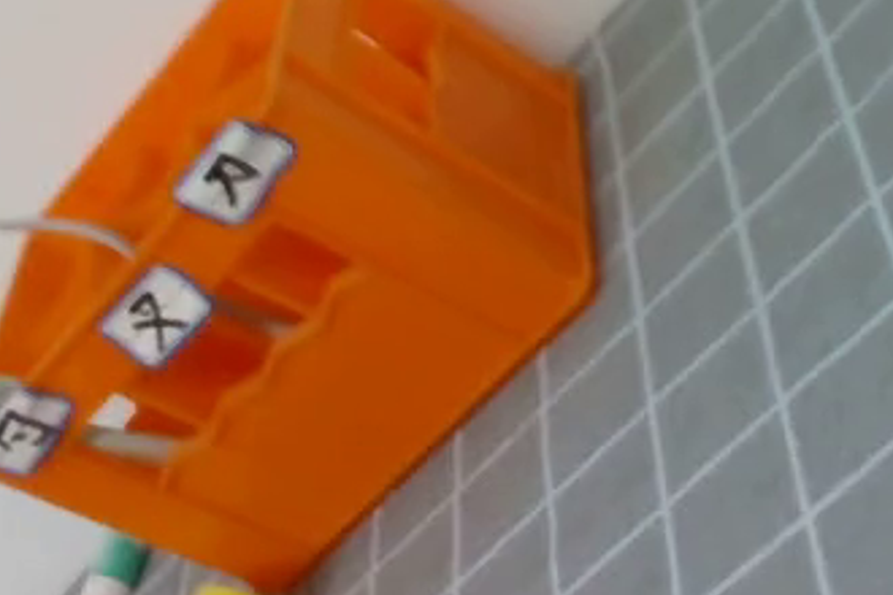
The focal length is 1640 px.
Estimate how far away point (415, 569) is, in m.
0.546
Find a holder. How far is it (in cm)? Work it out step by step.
Pixel: (309, 271)
Edge pixels: (85, 515), (499, 36)
Span in the image = sqrt((499 - 85)^2 + (515 - 36)^2) = 633 px
Physical span ≈ 21.7 cm
Distance from the camera = focal length * physical span / span in the image = 1640 * 21.7 / 633 = 56.2 cm
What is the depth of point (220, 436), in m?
0.555
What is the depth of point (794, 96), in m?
0.508
